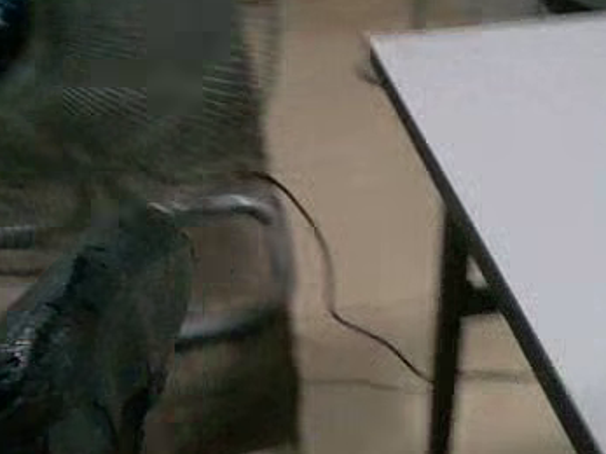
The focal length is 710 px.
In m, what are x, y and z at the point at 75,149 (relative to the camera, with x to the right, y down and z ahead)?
(-0.186, -0.065, 0.601)

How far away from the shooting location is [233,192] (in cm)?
82.2

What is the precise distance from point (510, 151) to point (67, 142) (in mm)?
367

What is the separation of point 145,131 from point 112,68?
2.51 inches

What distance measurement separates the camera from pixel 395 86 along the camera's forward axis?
0.479 metres

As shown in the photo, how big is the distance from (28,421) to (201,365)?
0.633 m

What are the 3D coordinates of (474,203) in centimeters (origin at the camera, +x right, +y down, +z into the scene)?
(9.0, -1.2, 36.4)

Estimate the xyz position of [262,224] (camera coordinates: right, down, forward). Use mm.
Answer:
(-44, -4, 818)

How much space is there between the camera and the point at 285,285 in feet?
2.416

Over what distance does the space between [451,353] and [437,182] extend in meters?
0.306

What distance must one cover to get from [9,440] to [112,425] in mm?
14

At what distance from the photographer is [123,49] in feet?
1.831

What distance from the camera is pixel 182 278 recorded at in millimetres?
99

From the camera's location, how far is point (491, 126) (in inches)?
16.81

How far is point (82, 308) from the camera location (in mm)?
73

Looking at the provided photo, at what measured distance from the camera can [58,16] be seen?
53.5 cm

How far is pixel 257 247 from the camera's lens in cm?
79.1

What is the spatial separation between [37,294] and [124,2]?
1.687 ft
